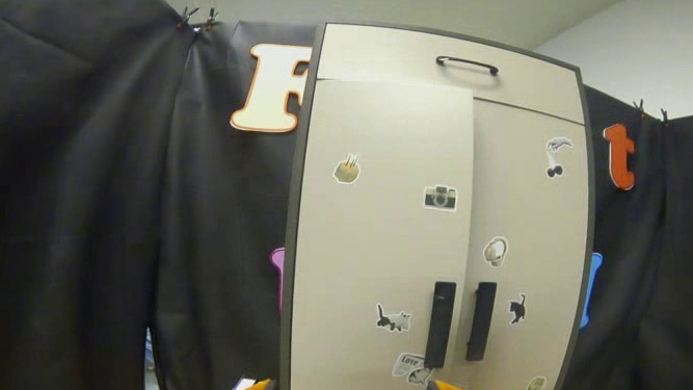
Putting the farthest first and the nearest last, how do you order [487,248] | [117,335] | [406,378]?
[117,335], [487,248], [406,378]

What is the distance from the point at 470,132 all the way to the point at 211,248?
27.18 inches

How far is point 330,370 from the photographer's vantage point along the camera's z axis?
423 mm

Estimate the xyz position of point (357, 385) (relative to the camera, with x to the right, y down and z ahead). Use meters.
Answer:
(0.015, 0.318, 0.418)

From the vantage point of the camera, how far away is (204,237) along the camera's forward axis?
810mm

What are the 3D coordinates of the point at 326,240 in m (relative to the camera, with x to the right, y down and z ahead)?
(-0.027, 0.071, 0.454)

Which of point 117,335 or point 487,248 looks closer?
point 487,248

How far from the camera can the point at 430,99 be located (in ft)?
1.566

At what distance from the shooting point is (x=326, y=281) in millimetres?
444

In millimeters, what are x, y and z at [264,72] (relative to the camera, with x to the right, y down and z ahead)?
(-229, -398, 863)

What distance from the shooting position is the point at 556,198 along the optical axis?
48.4 centimetres

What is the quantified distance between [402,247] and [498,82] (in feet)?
1.243

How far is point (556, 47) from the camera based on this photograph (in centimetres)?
180.7

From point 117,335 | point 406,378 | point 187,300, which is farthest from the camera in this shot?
point 187,300

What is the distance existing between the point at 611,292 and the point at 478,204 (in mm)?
806

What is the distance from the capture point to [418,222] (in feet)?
1.476

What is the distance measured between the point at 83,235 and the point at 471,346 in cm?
72.6

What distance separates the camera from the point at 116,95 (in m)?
0.569

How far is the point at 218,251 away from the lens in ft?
2.687

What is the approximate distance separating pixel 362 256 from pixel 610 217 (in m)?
0.924

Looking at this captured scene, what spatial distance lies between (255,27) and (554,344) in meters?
1.199

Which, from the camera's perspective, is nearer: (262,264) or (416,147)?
(416,147)

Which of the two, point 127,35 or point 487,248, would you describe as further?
point 127,35
